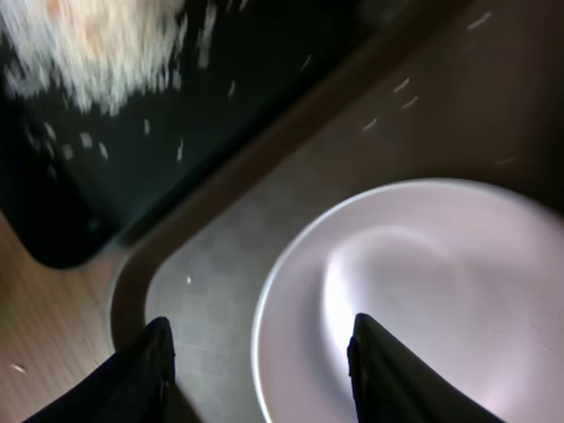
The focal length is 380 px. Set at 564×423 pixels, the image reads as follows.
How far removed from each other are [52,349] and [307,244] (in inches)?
6.10

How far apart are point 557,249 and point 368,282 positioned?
79 mm

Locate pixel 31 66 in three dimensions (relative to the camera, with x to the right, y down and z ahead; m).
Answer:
(-0.151, -0.087, 0.217)

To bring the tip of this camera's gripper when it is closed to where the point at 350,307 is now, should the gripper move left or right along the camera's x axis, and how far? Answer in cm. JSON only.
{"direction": "right", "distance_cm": 3.8}

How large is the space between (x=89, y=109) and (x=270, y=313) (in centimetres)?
15.0

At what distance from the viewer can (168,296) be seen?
0.192 metres

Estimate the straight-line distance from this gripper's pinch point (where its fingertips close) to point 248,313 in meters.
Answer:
0.093

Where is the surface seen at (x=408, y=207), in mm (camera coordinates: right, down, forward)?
(55, -2, 171)

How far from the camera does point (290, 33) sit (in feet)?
0.629

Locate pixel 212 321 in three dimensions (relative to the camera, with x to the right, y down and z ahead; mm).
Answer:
(-35, 55, 188)

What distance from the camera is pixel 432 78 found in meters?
0.180

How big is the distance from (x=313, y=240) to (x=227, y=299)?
0.170 ft

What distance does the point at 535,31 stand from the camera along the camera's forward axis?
176mm

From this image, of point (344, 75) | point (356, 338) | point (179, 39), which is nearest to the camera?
point (356, 338)

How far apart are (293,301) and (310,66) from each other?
11.5 cm

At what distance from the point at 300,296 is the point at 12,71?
8.53 inches

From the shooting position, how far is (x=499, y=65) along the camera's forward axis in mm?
177

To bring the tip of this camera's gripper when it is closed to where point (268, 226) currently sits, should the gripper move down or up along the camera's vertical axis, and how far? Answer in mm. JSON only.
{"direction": "up", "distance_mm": 27}

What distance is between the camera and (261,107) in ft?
0.626

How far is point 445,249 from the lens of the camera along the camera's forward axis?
6.89 inches

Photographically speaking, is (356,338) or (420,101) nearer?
(356,338)

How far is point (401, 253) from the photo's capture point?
17.7cm

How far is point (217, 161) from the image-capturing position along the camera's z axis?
0.177m

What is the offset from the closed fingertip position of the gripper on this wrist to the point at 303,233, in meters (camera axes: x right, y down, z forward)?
(0.017, -0.024, 0.086)

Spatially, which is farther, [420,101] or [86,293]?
[86,293]

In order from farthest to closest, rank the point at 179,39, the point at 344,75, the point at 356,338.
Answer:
the point at 179,39
the point at 344,75
the point at 356,338
